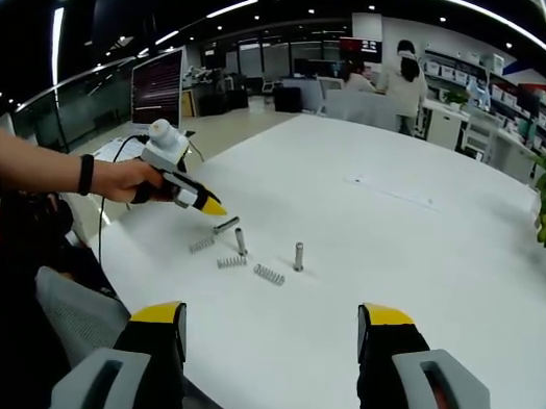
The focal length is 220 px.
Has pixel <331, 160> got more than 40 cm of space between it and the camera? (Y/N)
Y
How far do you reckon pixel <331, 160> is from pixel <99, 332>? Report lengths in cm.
Just about 71.9 cm.
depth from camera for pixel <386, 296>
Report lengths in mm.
The camera is 296 mm from pixel <386, 296>.
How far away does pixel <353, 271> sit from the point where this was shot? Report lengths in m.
0.344 m or so.
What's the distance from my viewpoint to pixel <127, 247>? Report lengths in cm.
41.4 cm or so.
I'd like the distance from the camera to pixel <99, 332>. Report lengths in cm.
Roughly 18.7 cm from the viewpoint.
